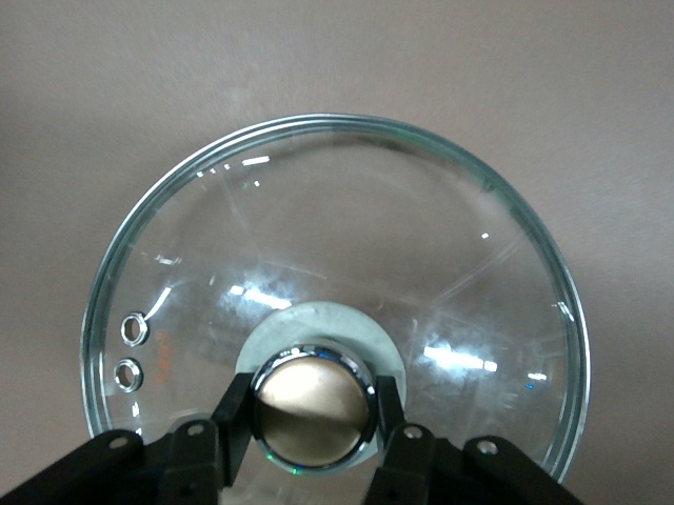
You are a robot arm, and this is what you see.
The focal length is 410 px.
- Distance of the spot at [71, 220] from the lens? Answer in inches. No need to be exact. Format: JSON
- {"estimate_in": 9}
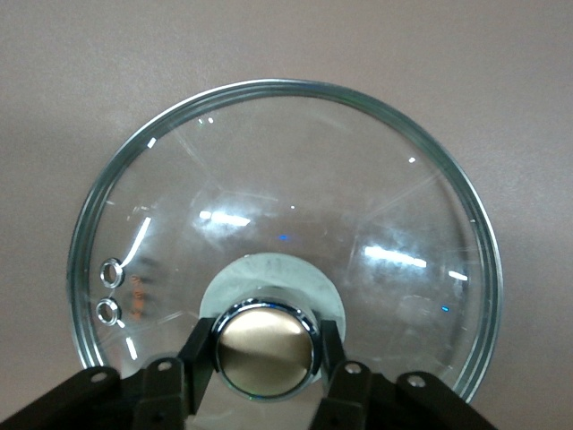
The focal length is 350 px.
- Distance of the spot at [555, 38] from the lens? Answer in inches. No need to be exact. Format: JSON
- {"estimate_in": 7}
